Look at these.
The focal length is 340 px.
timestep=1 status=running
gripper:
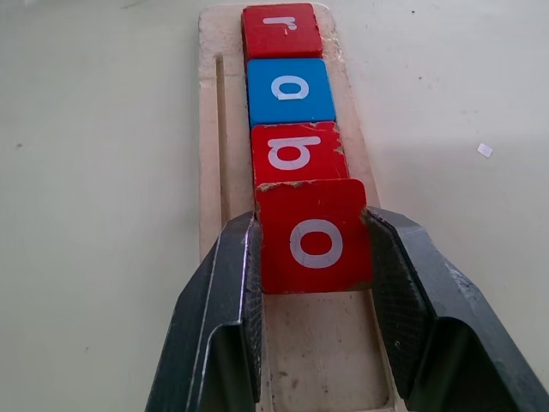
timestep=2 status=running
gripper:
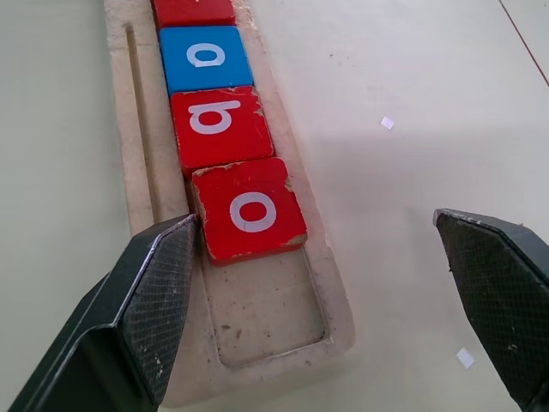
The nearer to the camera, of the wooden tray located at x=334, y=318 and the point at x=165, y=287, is the point at x=165, y=287.
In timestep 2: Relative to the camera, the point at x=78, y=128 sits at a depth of 12.0 cm.
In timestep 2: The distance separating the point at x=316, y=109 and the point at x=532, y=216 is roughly 9.9 cm.
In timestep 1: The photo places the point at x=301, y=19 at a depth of 14.5 cm.
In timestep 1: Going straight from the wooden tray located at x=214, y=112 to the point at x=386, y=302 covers 9.2 cm.
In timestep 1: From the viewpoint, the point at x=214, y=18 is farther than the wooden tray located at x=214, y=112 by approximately 2.3 cm.
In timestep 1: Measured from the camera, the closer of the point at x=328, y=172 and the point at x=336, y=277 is the point at x=336, y=277.
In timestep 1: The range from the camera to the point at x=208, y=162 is 12.1 cm.
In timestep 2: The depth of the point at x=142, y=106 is 12.3 cm.
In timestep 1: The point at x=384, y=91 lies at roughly 14.7 cm from the camera.
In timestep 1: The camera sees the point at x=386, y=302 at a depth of 7.7 cm.
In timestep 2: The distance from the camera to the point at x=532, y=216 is 13.7 cm.
